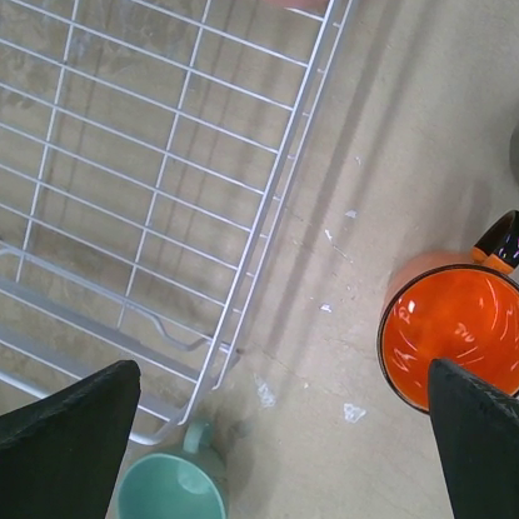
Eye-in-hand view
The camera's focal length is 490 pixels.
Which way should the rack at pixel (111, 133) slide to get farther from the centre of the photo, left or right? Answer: left
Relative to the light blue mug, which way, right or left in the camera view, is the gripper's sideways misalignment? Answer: right
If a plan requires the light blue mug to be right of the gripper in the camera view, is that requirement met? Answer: no
